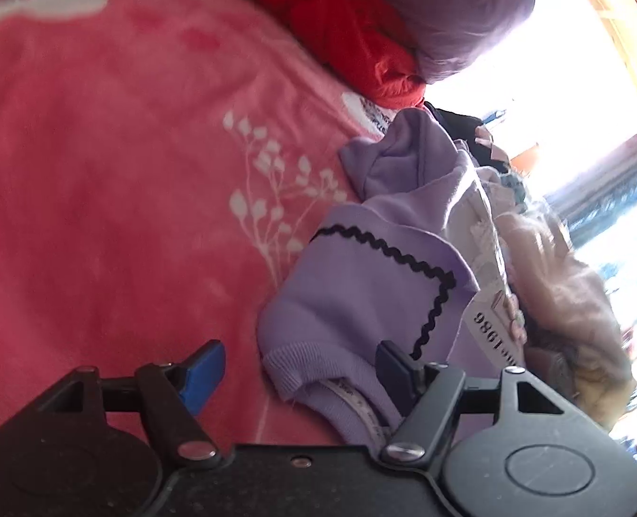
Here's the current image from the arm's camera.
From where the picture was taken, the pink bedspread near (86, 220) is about one hundred forty millimetres away.
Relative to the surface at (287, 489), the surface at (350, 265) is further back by one hundred fifty-eight millimetres.
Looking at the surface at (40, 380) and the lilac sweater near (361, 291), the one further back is the lilac sweater near (361, 291).
